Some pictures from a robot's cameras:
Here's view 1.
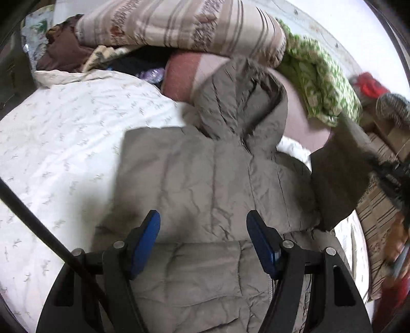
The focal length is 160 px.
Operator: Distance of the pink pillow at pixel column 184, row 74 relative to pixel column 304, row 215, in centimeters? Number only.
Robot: 50.6
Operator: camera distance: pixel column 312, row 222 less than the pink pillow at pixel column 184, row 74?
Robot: yes
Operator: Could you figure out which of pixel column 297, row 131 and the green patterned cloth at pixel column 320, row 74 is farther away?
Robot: pixel column 297, row 131
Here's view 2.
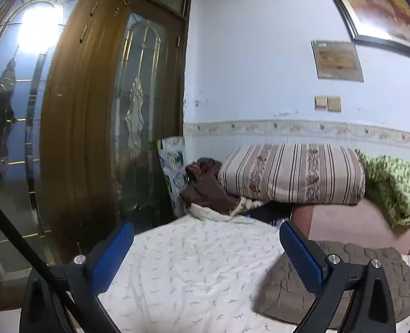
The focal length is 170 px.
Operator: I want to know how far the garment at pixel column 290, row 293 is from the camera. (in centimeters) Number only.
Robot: 28.2
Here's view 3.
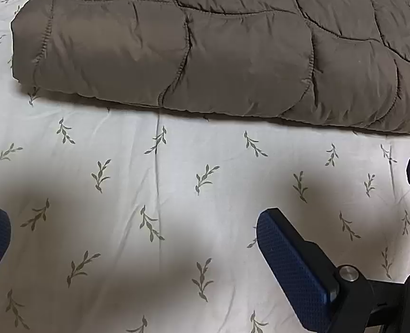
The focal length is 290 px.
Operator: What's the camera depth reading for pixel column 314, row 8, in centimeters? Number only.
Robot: 19.8
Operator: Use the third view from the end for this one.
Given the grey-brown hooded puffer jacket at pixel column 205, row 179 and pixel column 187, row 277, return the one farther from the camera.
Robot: grey-brown hooded puffer jacket at pixel column 205, row 179
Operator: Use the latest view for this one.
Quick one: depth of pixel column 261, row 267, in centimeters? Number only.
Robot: 19.1
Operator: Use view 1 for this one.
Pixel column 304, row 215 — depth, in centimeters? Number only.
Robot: 27.1
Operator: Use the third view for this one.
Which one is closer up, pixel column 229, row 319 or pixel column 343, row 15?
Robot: pixel column 229, row 319
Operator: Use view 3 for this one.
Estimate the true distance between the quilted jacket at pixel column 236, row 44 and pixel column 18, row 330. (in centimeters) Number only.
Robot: 23.6
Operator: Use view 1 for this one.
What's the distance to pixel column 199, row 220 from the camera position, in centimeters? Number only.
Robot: 21.7
